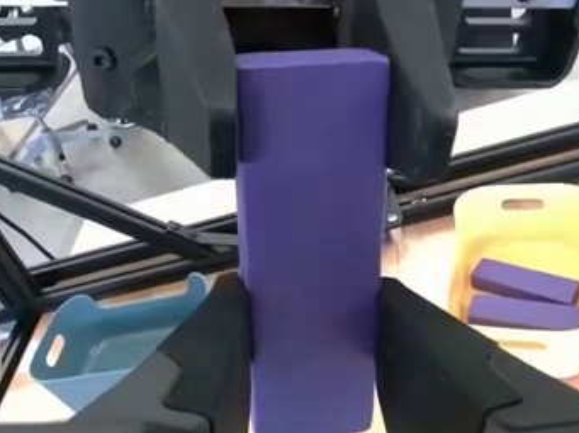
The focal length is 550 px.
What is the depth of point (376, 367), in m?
0.098
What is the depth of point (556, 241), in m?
0.434
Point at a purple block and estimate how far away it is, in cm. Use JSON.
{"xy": [311, 92], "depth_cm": 8.7}
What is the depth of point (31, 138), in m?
3.203
